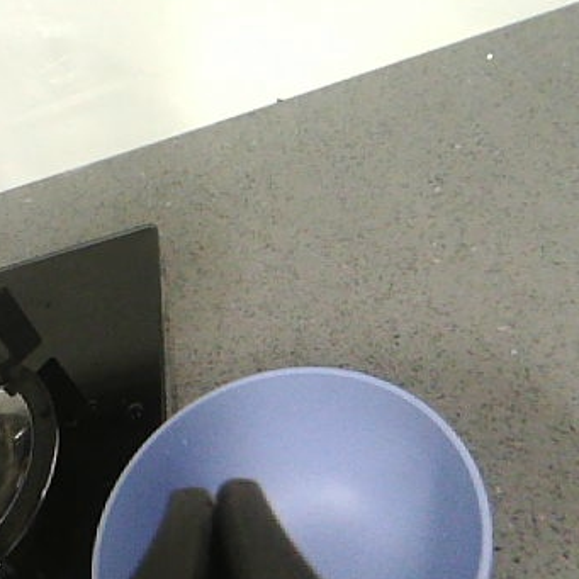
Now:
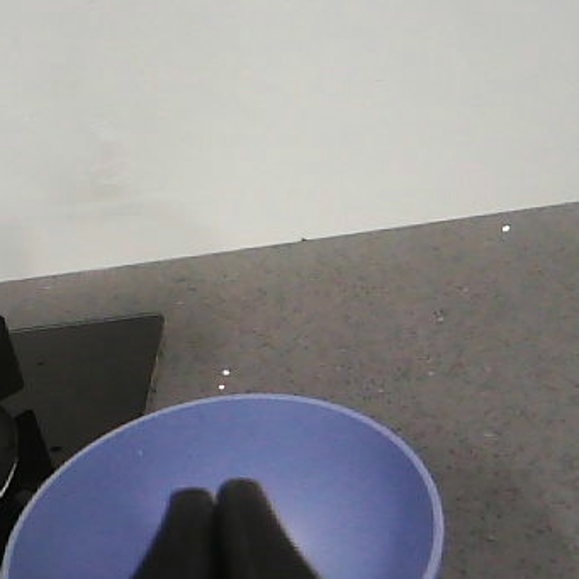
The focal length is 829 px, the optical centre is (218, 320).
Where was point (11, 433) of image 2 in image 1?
[43, 398]
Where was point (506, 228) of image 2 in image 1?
[490, 56]
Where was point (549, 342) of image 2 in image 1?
[549, 204]
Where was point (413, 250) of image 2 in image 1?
[396, 101]
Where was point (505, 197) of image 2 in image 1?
[483, 13]
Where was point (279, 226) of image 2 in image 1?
[251, 90]
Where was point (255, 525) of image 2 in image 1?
on the gripper
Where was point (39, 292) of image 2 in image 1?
[22, 210]
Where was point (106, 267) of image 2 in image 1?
[81, 166]
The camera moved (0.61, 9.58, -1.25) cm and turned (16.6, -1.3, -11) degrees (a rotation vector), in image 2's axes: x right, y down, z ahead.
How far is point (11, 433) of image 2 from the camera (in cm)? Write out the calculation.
Match in image 1: (43, 398)
Lens distortion: small
With the camera's turn undone = (43, 398) rotated by (-16.6, 1.3, 11) degrees = (15, 615)
Shift in y = 615 - 433 = 182 px
Pixels from centre = 615 - 320 = 295 px
Depth = (focal length * move down - pixels from centre * move ahead) / shift = (829 * 9.58 - 295 * (-1.25)) / 182 = (7941.82 - (-368.75)) / 182 = 8310.57 / 182 = 45.7 cm
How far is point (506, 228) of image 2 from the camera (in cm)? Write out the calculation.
Match in image 1: (490, 56)
Lens distortion: small
With the camera's turn undone = (490, 56) rotated by (-16.6, 1.3, 11) degrees = (522, 358)
Shift in y = 358 - 228 = 130 px
Pixels from centre = 358 - 320 = 38 px
Depth = (focal length * move down - pixels from centre * move ahead) / shift = (829 * 9.58 - 38 * (-1.25)) / 130 = (7941.82 - (-47.5)) / 130 = 7989.32 / 130 = 61.5 cm
